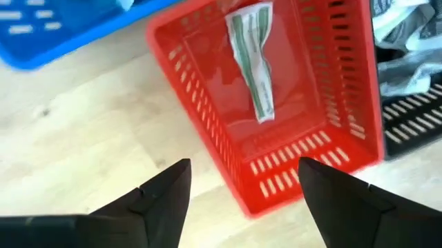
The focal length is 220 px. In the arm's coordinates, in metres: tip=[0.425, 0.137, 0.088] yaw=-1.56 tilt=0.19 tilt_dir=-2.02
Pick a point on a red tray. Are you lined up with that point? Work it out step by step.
Red tray: pixel (207, 131)
Going straight down, the gripper lands at: (217, 107)
Error right in the image ≈ -0.014 m
Error up in the image ≈ 0.001 m
Image right, in the arm's axes = (cos(yaw), sin(yaw)) = (cos(-1.56), sin(-1.56)) = (0.011, -1.000)
Image up, in the arm's axes = (-sin(yaw), cos(yaw)) = (1.000, 0.011)
Move = error right · image right + error up · image up = -0.014 · (0.011, -1.000) + 0.001 · (1.000, 0.011) = (0.001, 0.014) m
Target = tip + move = (0.425, 0.137) + (0.001, 0.014) = (0.426, 0.151) m
Length of the move = √(0.001² + 0.014²) = 0.014 m
Lined up (within 0.02 m)? 0.014 < 0.02, so yes
